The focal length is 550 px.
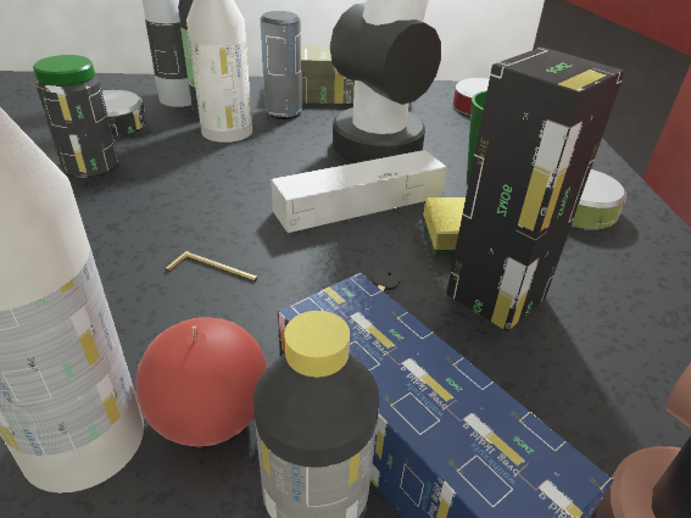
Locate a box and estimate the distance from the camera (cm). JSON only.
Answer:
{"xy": [356, 189], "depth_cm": 57.2}

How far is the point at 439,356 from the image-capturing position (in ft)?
1.13

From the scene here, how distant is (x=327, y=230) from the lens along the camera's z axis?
0.57 metres

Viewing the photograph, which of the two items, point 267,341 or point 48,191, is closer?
point 48,191

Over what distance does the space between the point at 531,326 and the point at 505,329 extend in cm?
2.6

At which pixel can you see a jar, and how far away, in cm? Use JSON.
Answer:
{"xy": [76, 115], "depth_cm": 58.8}

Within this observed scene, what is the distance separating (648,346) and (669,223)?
0.720ft

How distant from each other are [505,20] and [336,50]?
0.51 meters

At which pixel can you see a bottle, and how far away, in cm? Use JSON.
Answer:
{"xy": [219, 61], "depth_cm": 66.1}

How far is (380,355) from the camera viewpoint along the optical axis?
345 mm

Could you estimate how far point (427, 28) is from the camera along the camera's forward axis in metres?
0.61

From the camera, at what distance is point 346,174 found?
586 mm

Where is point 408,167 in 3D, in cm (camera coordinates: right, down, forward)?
(7.0, -10.1, 60.4)

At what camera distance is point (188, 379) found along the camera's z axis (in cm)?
32.4

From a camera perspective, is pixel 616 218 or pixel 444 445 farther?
pixel 616 218

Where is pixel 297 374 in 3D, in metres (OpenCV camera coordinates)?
(-0.022, 0.054, 0.254)

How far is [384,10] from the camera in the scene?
604 millimetres

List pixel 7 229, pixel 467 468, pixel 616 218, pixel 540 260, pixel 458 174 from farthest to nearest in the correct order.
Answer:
pixel 458 174, pixel 616 218, pixel 540 260, pixel 467 468, pixel 7 229

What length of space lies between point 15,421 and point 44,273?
98mm

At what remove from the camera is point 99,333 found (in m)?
0.30
